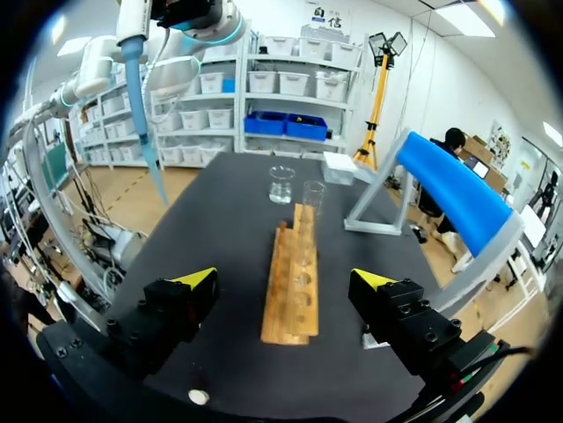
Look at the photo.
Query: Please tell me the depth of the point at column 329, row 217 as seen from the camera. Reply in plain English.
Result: The point at column 329, row 217 is at a depth of 0.47 m.
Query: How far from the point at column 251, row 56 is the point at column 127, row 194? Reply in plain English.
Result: The direct distance between the point at column 127, row 194 and the point at column 251, row 56 works out to 2.07 m.
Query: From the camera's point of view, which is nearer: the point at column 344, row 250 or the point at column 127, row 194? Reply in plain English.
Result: For the point at column 344, row 250 versus the point at column 127, row 194, closer to the camera is the point at column 344, row 250.
